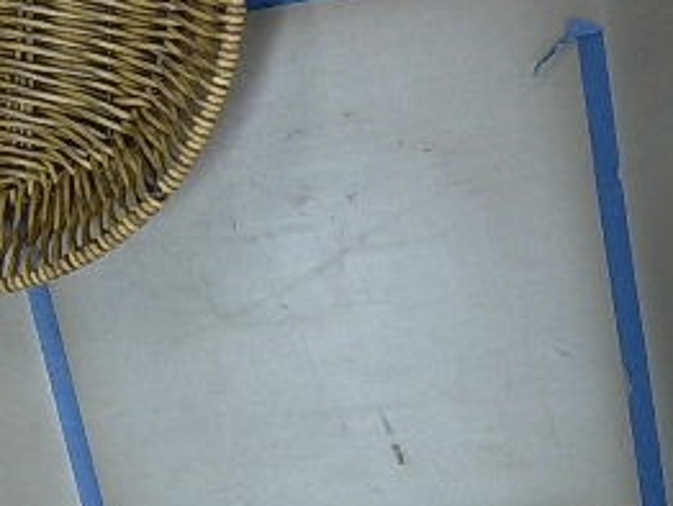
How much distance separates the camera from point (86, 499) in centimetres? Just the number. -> 53.2
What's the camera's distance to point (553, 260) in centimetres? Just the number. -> 47.4
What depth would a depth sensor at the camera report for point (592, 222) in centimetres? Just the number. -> 46.7
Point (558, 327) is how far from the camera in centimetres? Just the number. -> 47.9
